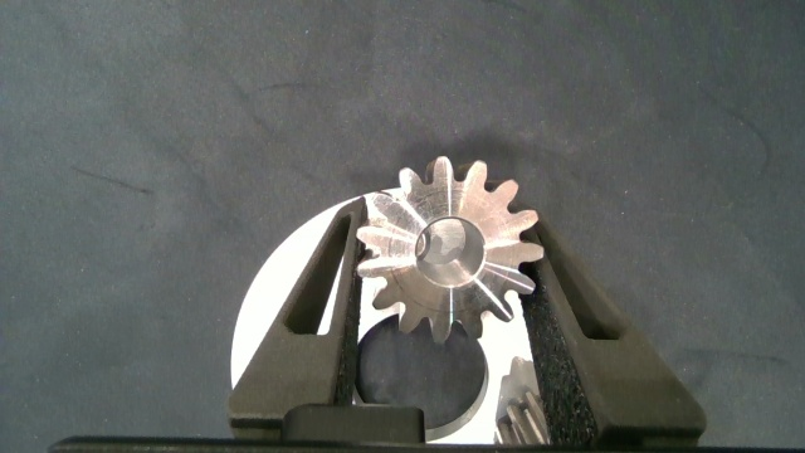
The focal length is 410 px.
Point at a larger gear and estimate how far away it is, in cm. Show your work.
Pixel: (462, 276)
Opposite edges: (369, 249), (542, 249)
Size in pixels = 542 - 369 = 173 px
Physical size ≈ 4.1 cm
Distance from the camera = focal length × physical size / size in pixels = 410 × 4.1 / 173 = 9.7 cm
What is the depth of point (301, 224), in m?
0.150
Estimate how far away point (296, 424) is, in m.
0.061
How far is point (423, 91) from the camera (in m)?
0.145
